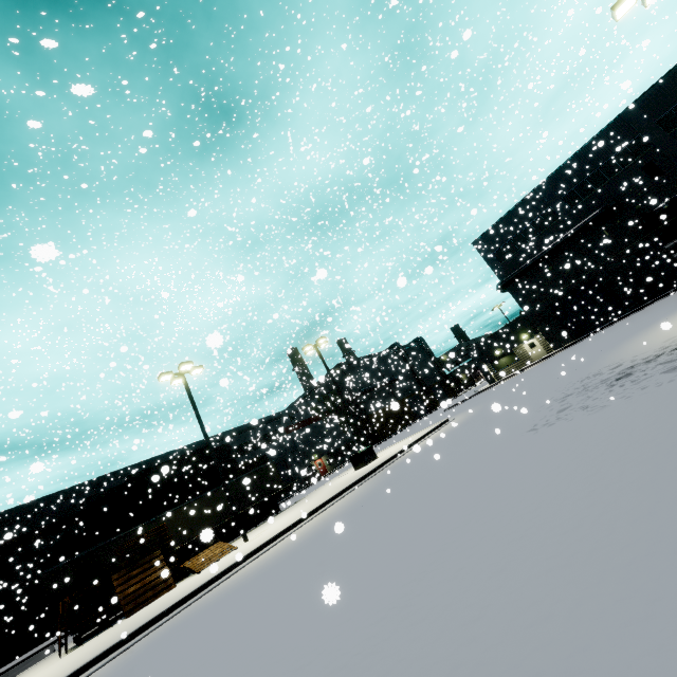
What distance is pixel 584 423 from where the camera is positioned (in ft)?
22.0

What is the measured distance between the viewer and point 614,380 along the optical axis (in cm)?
898

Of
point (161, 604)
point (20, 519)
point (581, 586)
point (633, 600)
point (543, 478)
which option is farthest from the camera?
point (20, 519)

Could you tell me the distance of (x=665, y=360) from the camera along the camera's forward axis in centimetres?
809

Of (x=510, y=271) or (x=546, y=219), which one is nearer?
(x=546, y=219)

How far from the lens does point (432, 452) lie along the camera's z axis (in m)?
14.4

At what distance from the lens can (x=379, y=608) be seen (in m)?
4.00

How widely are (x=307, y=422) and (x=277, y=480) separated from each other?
23758 millimetres

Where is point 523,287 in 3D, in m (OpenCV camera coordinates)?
(20.09, -5.58, 36.84)

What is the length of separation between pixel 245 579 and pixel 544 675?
32.8ft

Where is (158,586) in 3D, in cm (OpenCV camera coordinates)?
(-833, 1145, 1562)

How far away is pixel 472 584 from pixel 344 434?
5319 cm

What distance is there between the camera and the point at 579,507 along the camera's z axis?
12.4 ft

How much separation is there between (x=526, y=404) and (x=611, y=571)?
38.2 feet

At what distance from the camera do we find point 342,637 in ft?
12.6

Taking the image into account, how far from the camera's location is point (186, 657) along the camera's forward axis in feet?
19.9

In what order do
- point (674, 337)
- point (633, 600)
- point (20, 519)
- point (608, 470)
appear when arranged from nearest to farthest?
point (633, 600), point (608, 470), point (674, 337), point (20, 519)

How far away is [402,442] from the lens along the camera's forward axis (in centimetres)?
2570

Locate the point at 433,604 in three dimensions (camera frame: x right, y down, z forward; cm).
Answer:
(98, 274, 349)

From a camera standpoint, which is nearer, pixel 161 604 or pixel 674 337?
pixel 674 337

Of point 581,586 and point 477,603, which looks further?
point 477,603

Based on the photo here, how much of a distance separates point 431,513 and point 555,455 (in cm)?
245

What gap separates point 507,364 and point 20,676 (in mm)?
42635
